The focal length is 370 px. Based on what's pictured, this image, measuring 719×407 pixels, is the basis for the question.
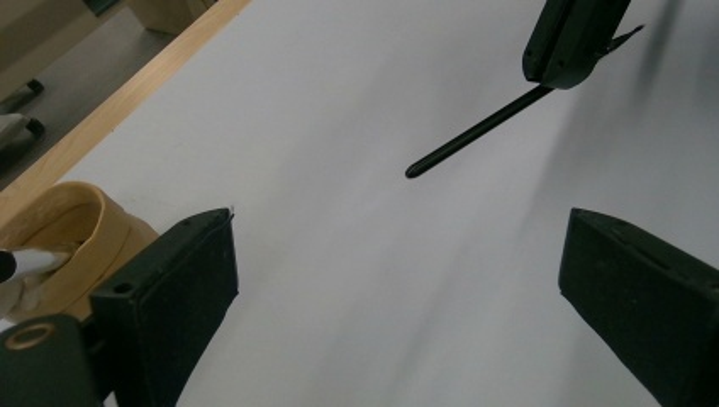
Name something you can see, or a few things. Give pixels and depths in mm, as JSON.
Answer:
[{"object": "rod", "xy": [475, 131], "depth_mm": 160}]

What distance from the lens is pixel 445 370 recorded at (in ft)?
0.62

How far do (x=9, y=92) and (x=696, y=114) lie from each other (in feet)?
5.11

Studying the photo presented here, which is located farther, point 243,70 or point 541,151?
point 243,70

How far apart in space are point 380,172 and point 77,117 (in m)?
1.77

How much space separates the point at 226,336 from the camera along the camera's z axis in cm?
22.4

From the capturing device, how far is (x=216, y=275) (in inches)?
3.24

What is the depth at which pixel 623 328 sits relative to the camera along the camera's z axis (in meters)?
0.07

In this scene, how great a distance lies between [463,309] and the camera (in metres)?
0.20

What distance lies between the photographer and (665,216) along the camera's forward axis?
0.681 feet

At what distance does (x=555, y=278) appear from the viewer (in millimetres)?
203

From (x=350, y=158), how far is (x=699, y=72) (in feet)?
0.83

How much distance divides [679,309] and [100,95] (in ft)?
6.54

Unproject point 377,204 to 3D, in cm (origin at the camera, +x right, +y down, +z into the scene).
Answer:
(1.2, 0.1, 25.4)

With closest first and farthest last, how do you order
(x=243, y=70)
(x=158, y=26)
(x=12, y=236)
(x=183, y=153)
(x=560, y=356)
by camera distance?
(x=560, y=356), (x=12, y=236), (x=183, y=153), (x=243, y=70), (x=158, y=26)

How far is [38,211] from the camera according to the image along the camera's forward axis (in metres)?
0.21

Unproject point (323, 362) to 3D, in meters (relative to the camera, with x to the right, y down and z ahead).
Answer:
(-0.021, 0.088, 0.204)

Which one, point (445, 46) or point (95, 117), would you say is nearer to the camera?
point (445, 46)
